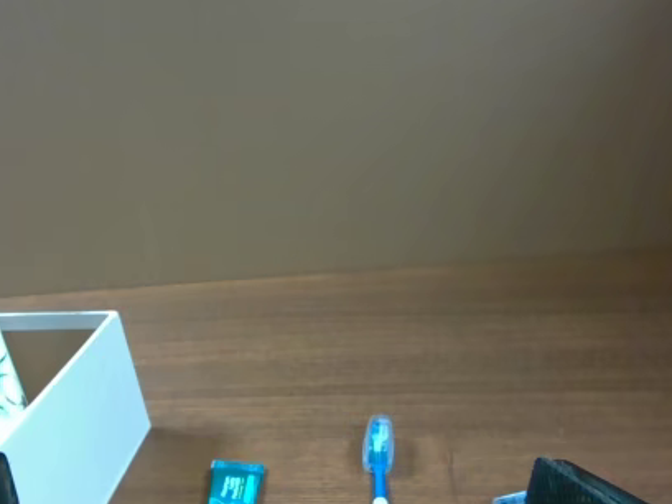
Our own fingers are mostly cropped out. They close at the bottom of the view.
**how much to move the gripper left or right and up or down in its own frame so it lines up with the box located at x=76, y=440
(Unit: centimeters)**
Move the gripper 12.2 cm left and 13.9 cm down.

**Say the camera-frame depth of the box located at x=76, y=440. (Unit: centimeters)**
Roughly 30.9 cm from the viewpoint.

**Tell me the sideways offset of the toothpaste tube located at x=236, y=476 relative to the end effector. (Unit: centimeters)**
Should be 3.2 cm left.

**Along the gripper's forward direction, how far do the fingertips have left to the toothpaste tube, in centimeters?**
18.3 cm.

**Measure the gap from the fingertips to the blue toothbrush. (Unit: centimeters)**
About 25.4 cm from the blue toothbrush.

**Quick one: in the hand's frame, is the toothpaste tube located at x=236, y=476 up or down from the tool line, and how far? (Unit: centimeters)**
The gripper should go 17.8 cm down.

